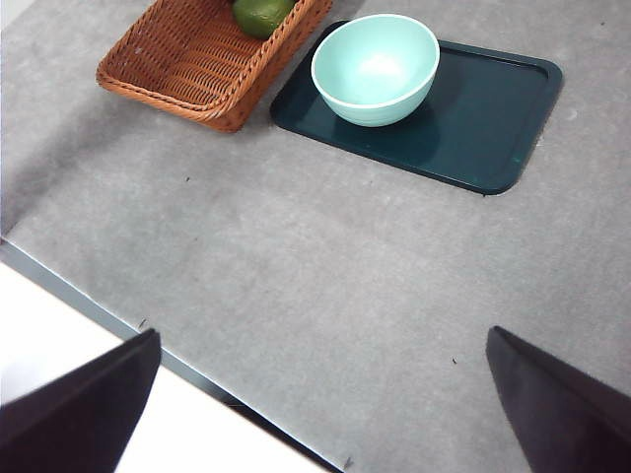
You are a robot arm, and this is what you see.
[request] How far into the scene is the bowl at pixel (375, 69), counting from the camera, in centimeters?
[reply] 46.5 centimeters
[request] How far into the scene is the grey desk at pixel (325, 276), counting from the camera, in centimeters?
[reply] 39.1 centimeters
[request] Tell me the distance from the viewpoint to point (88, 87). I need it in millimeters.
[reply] 583 millimeters
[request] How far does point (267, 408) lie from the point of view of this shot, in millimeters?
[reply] 350 millimeters
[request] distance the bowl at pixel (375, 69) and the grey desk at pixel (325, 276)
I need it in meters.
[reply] 0.228 meters
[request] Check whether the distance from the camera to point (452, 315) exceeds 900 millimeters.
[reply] nope
